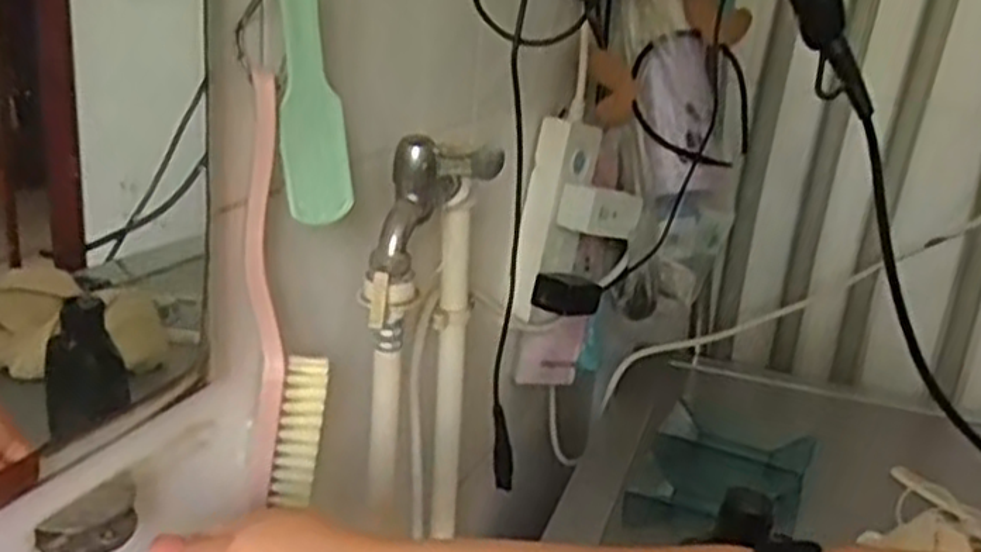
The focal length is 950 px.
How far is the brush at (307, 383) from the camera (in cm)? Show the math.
Opposite edges: (274, 77), (271, 505)
Real size parallel to the image plane ≈ 20.7 cm
Size in the image = √((274 - 271)² + (505 - 77)²) = 428 px
Depth = focal length · real size / size in the image = 950 · 20.7 / 428 = 45.9 cm
